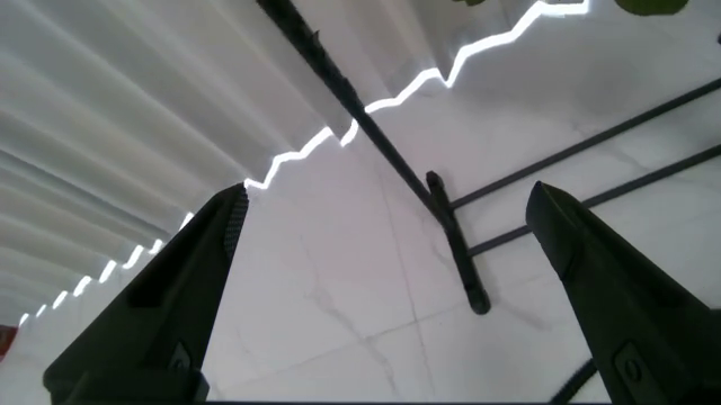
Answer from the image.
The estimated depth of the surface at (323, 117) from the camera is 1.3 m.
The scene depth at the surface at (294, 70) is 1.1 m.
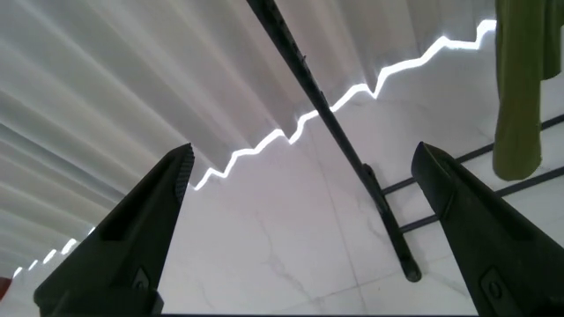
The estimated depth of the surface at (371, 25) from the camera is 1.1 m.
The scene depth at the surface at (486, 21) is 1.1 m.
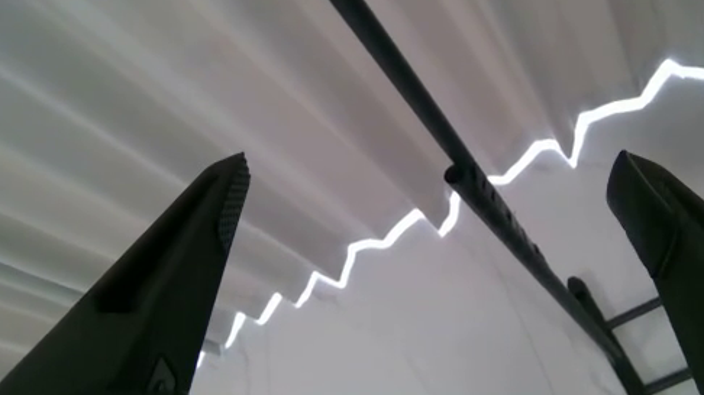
The estimated depth of the surface at (73, 19) from the camera is 0.9 m.
The scene depth at the surface at (145, 184) is 1.2 m.
